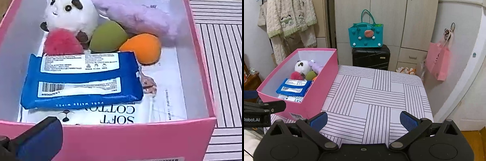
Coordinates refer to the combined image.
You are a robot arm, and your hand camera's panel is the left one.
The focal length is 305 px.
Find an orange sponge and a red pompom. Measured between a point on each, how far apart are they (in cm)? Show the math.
Orange sponge: at (144, 46), depth ≈ 39.4 cm
Red pompom: at (62, 42), depth ≈ 36.9 cm
Difference in the image plane ≈ 10.2 cm
Depth difference = 39.4 − 36.9 = 2.5 cm
Distance = √(difference in the image plane² + depth difference²) = √(10.2² + 2.5²) = 10.5 cm
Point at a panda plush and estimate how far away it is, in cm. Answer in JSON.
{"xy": [70, 12], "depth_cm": 38.3}
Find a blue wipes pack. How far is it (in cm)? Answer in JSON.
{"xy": [82, 80], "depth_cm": 33.2}
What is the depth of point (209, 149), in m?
0.320
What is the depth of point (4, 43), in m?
0.302
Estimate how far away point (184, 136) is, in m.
0.228
